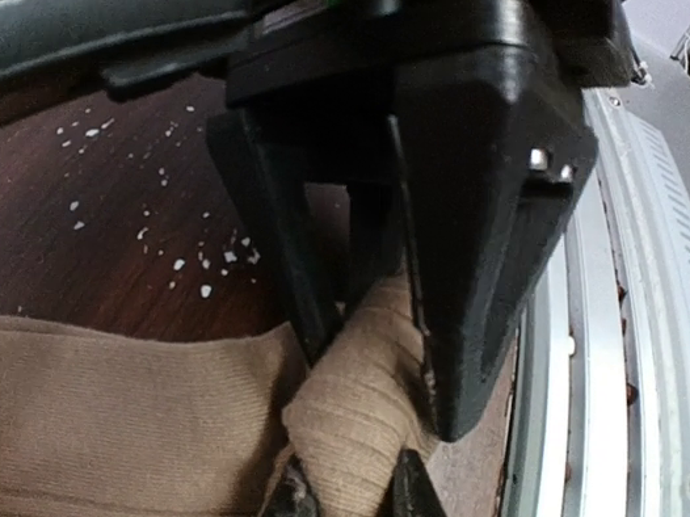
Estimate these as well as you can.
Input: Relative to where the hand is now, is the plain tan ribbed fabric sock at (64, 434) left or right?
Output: left
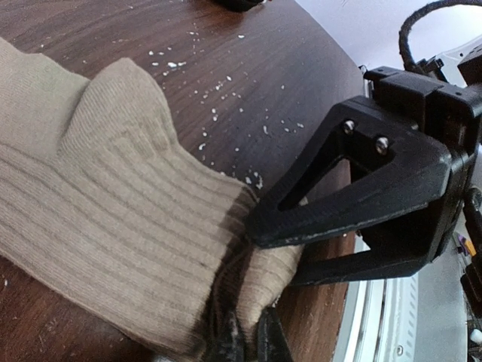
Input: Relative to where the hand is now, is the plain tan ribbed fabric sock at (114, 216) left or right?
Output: left
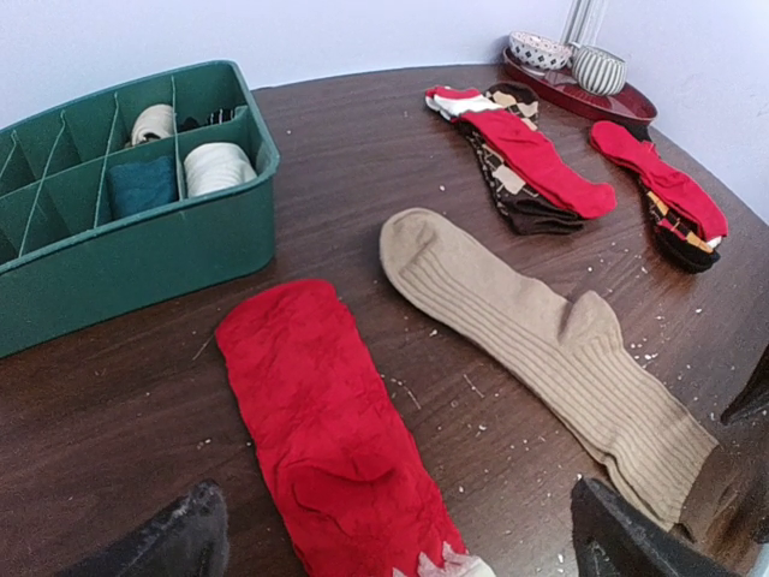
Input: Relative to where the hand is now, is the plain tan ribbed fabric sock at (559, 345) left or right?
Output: right
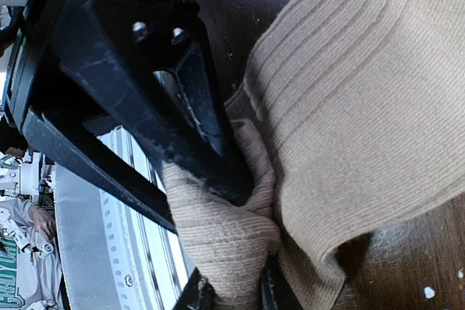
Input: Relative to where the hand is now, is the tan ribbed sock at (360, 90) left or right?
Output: right
